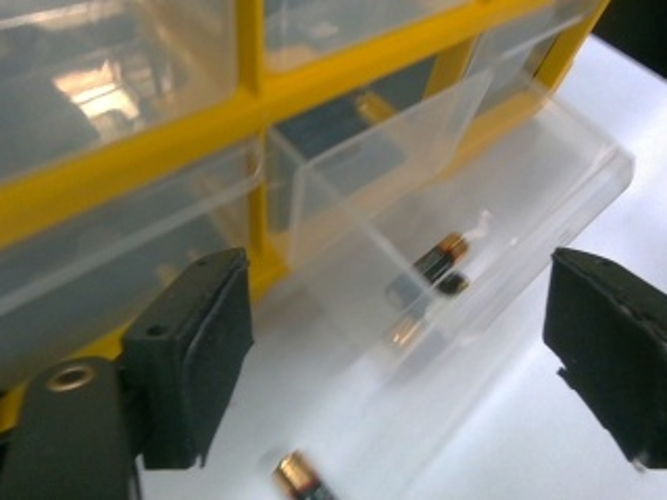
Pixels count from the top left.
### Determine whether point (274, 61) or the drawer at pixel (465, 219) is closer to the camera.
point (274, 61)

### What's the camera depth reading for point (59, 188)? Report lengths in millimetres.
118

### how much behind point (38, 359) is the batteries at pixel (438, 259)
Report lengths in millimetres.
43

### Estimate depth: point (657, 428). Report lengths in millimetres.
68

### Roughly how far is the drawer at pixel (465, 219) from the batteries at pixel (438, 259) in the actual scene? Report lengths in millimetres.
73

